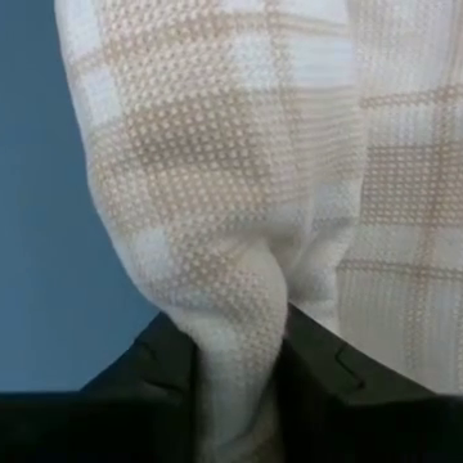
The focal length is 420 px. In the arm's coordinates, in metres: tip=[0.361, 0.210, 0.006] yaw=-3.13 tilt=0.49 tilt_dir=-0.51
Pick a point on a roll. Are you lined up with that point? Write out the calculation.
Roll: at (232, 290)
Going straight down, the gripper lands at: (245, 294)
Offset right in the image: about 0.012 m (measured parallel to the ground, though from here the point appears left of the landing spot)
Offset up in the image: about 0.013 m
Image right, in the arm's axes = (cos(yaw), sin(yaw)) = (cos(-3.13), sin(-3.13)) = (-1.000, -0.012)
Image up, in the arm's axes = (-sin(yaw), cos(yaw)) = (0.012, -1.000)
Move = offset right * image right + offset up * image up = 0.012 * (-1.000, -0.012) + 0.013 * (0.012, -1.000) = (-0.012, -0.013) m
Goal = tip + move = (0.361, 0.210) + (-0.012, -0.013) = (0.349, 0.197) m
Distance to move = sqrt((-0.012)^2 + (-0.013)^2) = 0.018 m
Lined up (within 0.02 m)? 0.018 < 0.02, so yes
